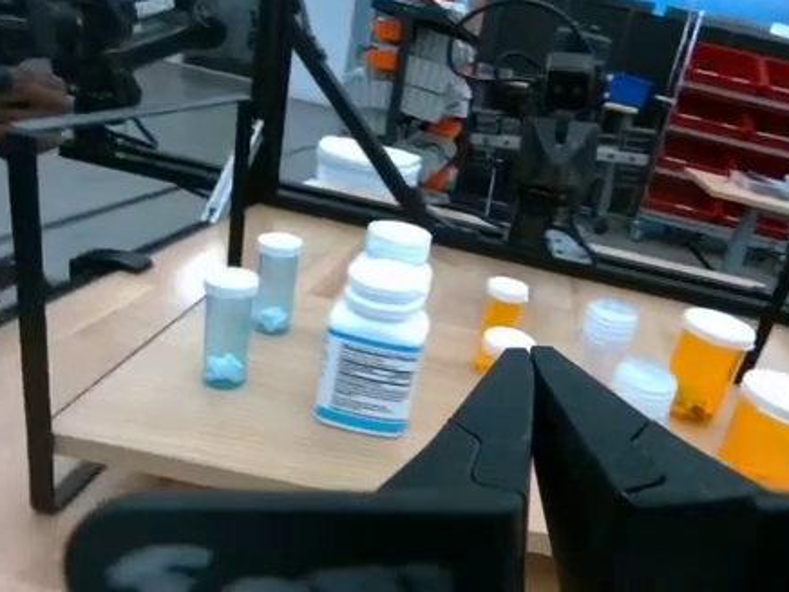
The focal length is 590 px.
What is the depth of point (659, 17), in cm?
409.4
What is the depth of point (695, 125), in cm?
420.6
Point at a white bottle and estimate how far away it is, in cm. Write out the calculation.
Pixel: (380, 323)
Edge pixels: (355, 431), (392, 262)
Size in the image = √((392 - 355)² + (431 - 262)²) = 173 px
Real size ≈ 8.8 cm
Distance from the camera = focal length × real size / size in the image = 590 × 8.8 / 173 = 30.0 cm
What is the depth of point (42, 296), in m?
0.236
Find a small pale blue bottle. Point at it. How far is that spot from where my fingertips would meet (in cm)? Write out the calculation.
Where the fingertips would meet: at (527, 370), depth ≈ 10.9 cm
Small pale blue bottle: at (232, 283), depth ≈ 29.5 cm
Forward = object depth - fingertip depth = 29.5 - 10.9 = 18.6 cm
Right of the fingertips ≈ -13.1 cm
Down from the fingertips ≈ -1.2 cm
Total distance = √(forward² + right² + down²) = √(18.6² + (-13.1)² + (-1.2)²) = 22.8 cm
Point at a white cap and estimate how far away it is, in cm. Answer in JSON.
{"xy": [786, 399], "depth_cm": 29.2}
